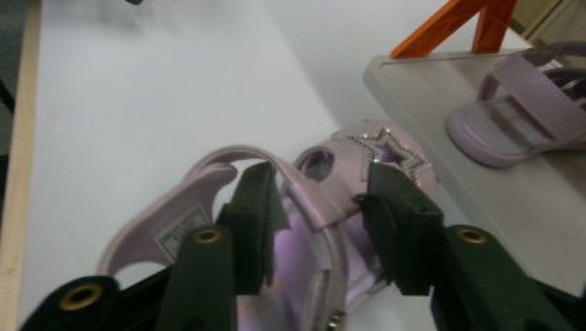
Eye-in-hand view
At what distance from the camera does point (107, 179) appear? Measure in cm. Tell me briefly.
Seen from the camera, point (107, 179) lies at a depth of 15.0 centimetres.
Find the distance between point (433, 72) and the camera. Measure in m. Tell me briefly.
Point (433, 72) appears at a camera distance of 0.264 metres.
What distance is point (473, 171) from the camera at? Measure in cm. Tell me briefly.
The camera sees point (473, 171) at a depth of 20.1 centimetres.
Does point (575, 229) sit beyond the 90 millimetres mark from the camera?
Yep
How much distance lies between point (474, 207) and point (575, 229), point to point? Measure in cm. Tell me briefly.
The distance from point (474, 207) to point (575, 229) is 7.1 centimetres.
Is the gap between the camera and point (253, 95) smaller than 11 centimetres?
Nope
